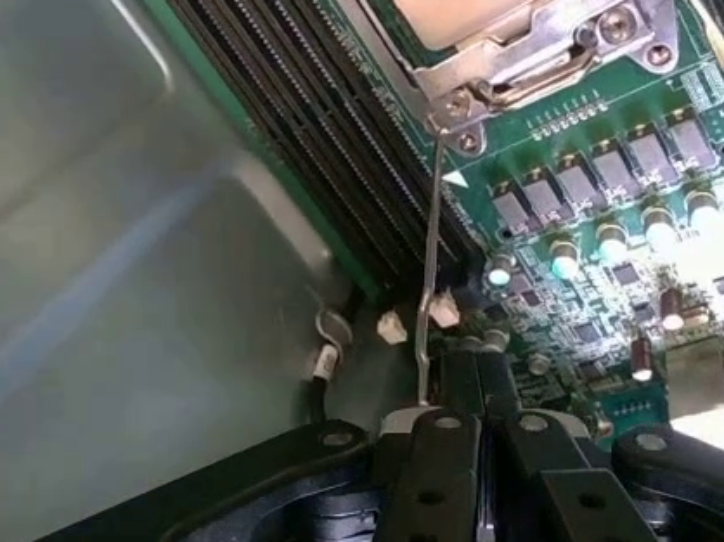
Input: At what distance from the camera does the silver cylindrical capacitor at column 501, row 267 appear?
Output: Roughly 207 mm.
